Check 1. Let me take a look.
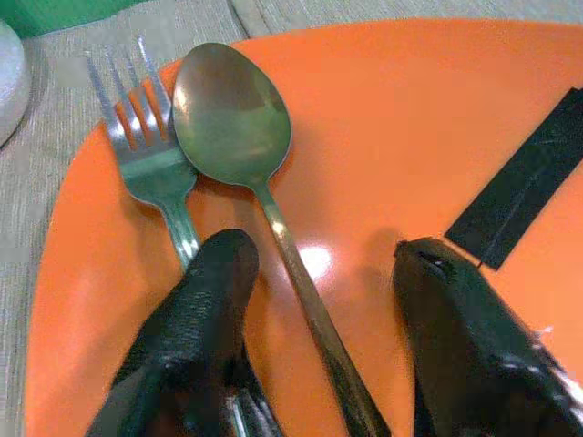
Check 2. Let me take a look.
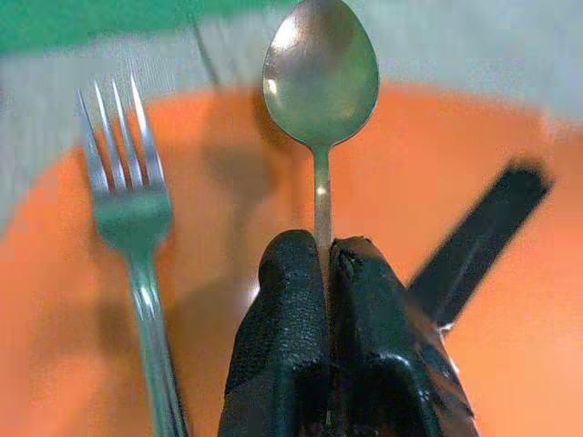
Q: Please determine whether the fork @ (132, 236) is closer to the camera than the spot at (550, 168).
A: Yes
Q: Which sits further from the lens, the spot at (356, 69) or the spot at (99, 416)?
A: The spot at (356, 69)
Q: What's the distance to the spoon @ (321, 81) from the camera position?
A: Roughly 12.4 cm
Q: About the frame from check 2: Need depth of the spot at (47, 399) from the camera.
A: Roughly 10.3 cm
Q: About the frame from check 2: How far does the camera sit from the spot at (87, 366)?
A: Roughly 10.8 cm
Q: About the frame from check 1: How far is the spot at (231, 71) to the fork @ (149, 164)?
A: Roughly 4.2 cm
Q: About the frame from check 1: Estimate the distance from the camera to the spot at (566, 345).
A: Roughly 9.5 cm
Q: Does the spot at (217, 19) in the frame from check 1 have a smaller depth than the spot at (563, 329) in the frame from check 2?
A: No
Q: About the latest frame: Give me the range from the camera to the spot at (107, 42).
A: Roughly 19.4 cm
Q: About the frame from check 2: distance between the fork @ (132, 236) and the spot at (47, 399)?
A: Roughly 5.1 cm
